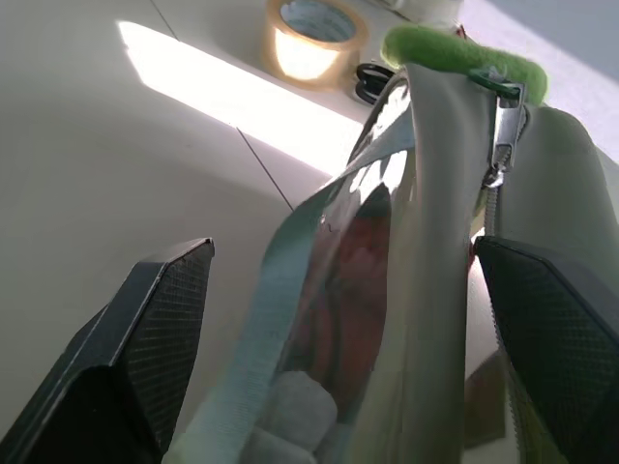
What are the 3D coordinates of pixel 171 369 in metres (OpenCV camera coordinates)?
(-0.025, 0.026, 0.071)

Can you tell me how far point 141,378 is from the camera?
0.061 m

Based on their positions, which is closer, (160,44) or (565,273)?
(565,273)

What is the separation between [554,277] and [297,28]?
1.258 ft

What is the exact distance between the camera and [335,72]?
0.393 meters

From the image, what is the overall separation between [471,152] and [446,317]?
0.178 feet

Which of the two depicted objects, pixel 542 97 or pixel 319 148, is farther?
pixel 319 148

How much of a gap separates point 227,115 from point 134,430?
324mm

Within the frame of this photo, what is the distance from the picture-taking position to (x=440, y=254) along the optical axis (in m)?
0.099

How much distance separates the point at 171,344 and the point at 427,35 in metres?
0.132

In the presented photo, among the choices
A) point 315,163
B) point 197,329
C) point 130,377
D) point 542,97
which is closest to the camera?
point 130,377

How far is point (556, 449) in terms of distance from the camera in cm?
6.8

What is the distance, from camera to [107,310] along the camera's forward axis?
6.4 cm

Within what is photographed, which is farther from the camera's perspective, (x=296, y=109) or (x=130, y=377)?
(x=296, y=109)

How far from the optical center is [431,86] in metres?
0.125

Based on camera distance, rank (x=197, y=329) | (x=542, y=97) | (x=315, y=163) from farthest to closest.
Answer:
(x=315, y=163), (x=542, y=97), (x=197, y=329)

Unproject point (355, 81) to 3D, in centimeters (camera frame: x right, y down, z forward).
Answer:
(5.7, -16.7, 42.3)

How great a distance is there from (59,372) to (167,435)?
24mm

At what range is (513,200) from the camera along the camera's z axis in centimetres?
11.6

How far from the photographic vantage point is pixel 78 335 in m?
0.061

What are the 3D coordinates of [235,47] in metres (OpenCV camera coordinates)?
(-0.076, -0.202, 0.417)

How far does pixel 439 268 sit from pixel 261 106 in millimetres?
314

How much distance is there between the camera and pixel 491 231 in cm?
11.1
